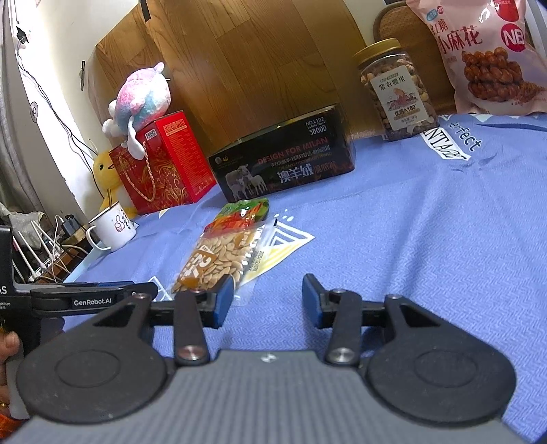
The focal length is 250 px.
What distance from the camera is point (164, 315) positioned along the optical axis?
84mm

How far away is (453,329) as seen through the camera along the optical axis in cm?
5.4

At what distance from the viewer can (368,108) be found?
15.09 inches

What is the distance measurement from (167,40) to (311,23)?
29.8cm

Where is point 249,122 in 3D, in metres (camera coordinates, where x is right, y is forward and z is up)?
(-0.038, 0.463, 0.191)

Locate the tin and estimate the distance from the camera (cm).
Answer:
(398, 94), 28.2 cm

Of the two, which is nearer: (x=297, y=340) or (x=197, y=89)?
(x=297, y=340)

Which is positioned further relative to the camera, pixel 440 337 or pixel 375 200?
pixel 375 200

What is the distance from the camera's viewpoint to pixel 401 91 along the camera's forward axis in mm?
277

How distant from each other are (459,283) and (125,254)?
410 mm

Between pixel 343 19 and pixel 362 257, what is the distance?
1.276 ft

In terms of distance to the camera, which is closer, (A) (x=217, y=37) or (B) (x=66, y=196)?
(A) (x=217, y=37)

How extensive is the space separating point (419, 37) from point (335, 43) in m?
0.147

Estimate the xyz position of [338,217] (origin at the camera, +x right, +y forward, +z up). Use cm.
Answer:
(5.5, 19.5, 0.3)

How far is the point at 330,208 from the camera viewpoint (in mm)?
213

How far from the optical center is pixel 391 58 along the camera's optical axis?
259mm

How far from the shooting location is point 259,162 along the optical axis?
0.297m

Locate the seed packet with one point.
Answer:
(218,258)

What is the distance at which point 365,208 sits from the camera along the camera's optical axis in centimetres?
18.9
